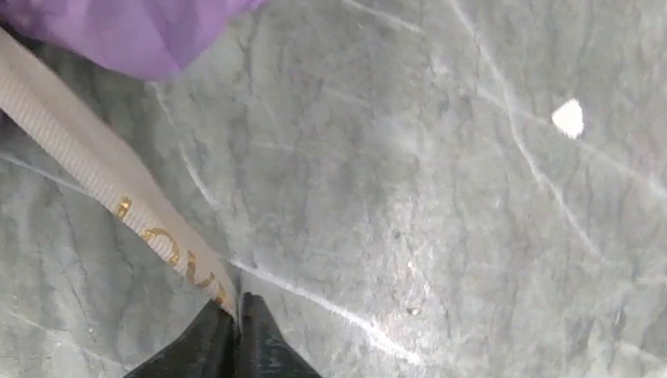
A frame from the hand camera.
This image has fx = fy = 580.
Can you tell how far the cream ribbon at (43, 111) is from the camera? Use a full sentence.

Looking through the camera, the cream ribbon at (43, 111) is about 12.5 cm away.

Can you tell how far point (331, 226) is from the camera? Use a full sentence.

Looking through the camera, point (331, 226) is about 16.4 cm away.

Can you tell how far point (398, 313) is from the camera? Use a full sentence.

Looking through the camera, point (398, 313) is about 17.2 cm away.

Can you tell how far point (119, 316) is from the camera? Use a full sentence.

Looking through the camera, point (119, 316) is about 15.5 cm away.

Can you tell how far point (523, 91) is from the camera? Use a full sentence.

Looking through the camera, point (523, 91) is about 16.9 cm away.

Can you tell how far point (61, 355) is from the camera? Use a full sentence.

Looking through the camera, point (61, 355) is about 15.4 cm away.

